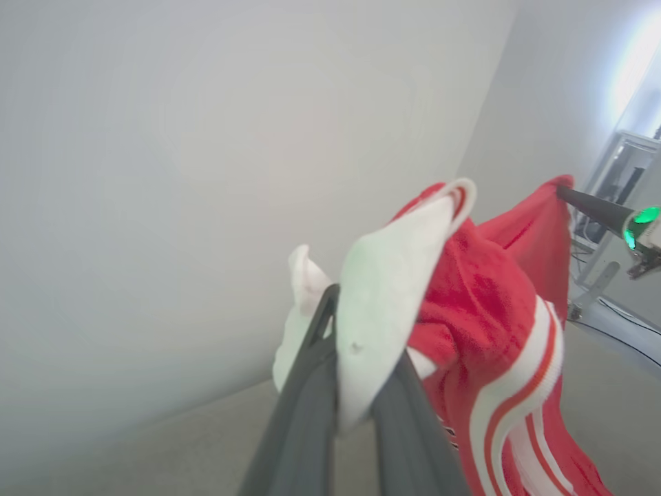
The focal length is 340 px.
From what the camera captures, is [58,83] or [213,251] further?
[213,251]

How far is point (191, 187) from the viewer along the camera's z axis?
36.3cm

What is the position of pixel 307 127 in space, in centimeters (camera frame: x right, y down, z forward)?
(-2.6, -14.1, 39.3)

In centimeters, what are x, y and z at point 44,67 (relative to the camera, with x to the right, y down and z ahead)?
(-22.1, -13.9, 26.3)

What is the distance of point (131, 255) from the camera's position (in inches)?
14.47

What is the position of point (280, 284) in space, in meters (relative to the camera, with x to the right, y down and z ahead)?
(-0.069, 0.050, 0.485)

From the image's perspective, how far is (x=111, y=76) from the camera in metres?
0.287

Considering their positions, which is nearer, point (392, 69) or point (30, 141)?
point (30, 141)

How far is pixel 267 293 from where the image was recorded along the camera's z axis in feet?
1.575

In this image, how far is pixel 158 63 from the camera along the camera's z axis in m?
0.298

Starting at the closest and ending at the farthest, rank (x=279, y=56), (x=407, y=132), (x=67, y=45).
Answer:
(x=67, y=45)
(x=279, y=56)
(x=407, y=132)

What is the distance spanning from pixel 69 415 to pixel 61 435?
0.099 feet

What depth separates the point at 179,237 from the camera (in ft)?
1.258

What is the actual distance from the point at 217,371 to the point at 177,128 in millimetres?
338

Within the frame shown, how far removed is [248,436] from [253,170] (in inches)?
11.03

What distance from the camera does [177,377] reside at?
0.470 meters

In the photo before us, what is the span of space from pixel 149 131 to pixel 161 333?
0.239m

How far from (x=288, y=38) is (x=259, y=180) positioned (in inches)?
5.96

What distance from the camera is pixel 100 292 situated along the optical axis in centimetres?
37.0

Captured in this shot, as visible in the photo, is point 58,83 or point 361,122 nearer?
point 58,83

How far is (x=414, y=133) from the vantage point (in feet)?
1.558

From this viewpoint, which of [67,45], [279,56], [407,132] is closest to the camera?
[67,45]

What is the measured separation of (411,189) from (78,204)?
41.6cm
